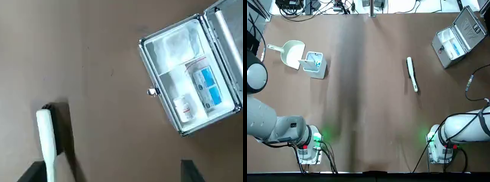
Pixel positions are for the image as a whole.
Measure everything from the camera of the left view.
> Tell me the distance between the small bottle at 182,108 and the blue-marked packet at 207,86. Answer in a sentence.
Measured point to point, the small bottle at 182,108 and the blue-marked packet at 207,86 are 8cm apart.
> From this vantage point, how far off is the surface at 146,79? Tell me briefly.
The surface at 146,79 is at a depth of 65cm.
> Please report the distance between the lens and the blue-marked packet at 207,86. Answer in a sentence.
The blue-marked packet at 207,86 has a depth from the camera of 56cm.
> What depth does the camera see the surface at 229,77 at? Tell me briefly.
From the lens, the surface at 229,77 is about 53cm away.
